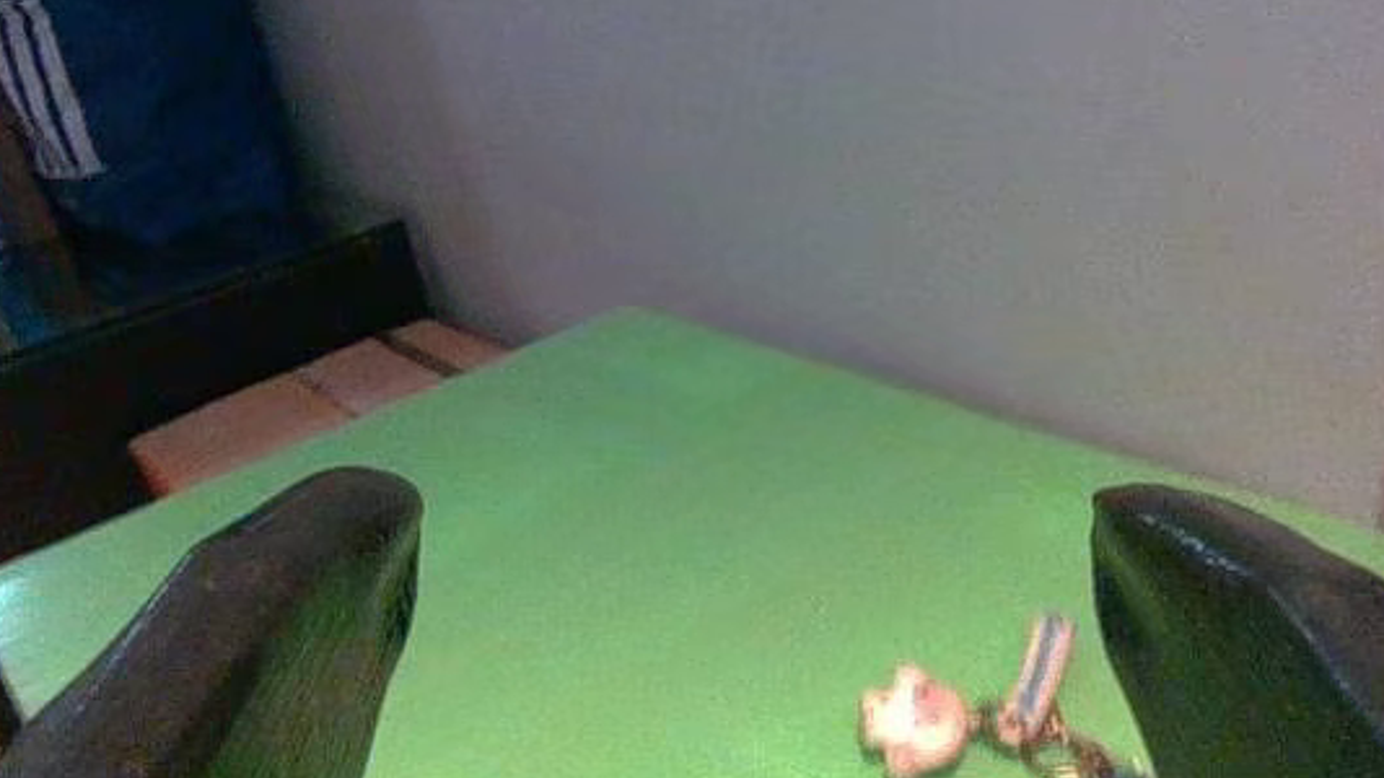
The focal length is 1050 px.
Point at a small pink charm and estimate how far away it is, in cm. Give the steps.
Location: (916, 722)
Edges: (889, 690), (946, 767)
Apparent size = √((946 − 889)² + (767 − 690)²) = 96 px
Real size ≈ 3.1 cm
Distance = focal length × real size / apparent size = 1050 × 3.1 / 96 = 33.9 cm
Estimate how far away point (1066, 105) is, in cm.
49.2
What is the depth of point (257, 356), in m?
0.96
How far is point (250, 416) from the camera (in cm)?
90.2
